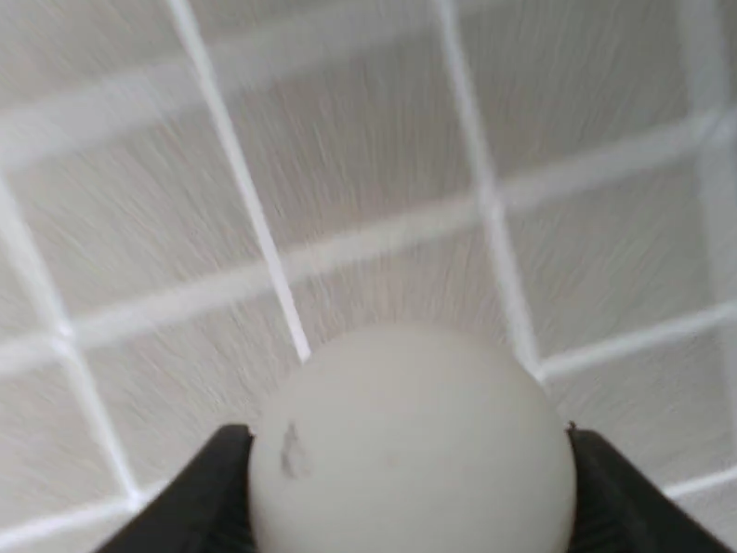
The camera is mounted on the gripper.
Operator: the surface at (165, 478) or the surface at (321, 99) nearer to camera
Robot: The surface at (321, 99) is in front.
Operator: distance the surface at (177, 98) and the surface at (242, 179)
(Unit: cm)
Robot: Just about 2 centimetres.
Operator: Camera distance of the surface at (177, 98)? (Unit: cm)
Robot: 17 centimetres or so.
Operator: how far the surface at (405, 175) from the surface at (321, 99)
(Unit: cm)
Robot: 2 centimetres
Operator: Can you estimate how far the surface at (165, 478) is from the surface at (159, 265)? (Unit: cm)
Robot: The distance is about 5 centimetres.
Operator: Tell me the distance from the camera to the surface at (159, 265). (Unit: cm)
Robot: It's 18 centimetres away.
Operator: distance from camera to the surface at (458, 216)? (Unit: cm)
Robot: Estimated at 18 centimetres.
